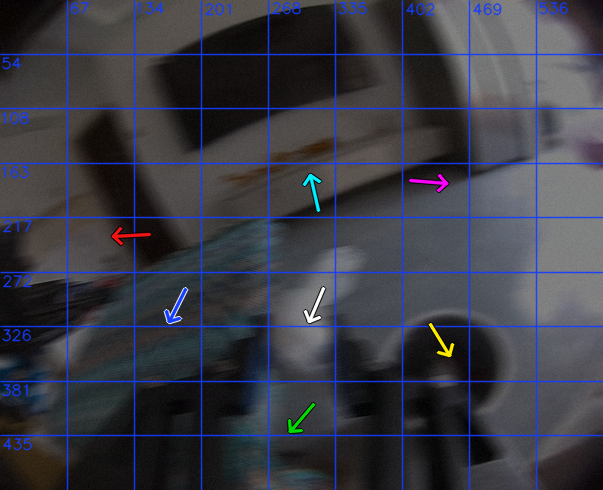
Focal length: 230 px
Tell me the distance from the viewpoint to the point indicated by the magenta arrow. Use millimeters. 1397 millimeters
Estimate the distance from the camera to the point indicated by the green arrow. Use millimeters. 537 millimeters
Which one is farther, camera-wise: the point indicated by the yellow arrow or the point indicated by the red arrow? The point indicated by the red arrow
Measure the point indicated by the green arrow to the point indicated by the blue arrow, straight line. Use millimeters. 470 millimeters
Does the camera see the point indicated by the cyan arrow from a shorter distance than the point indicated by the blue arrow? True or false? False
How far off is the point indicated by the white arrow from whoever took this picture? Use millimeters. 110 millimeters
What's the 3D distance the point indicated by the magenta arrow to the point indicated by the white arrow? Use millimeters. 1804 millimeters
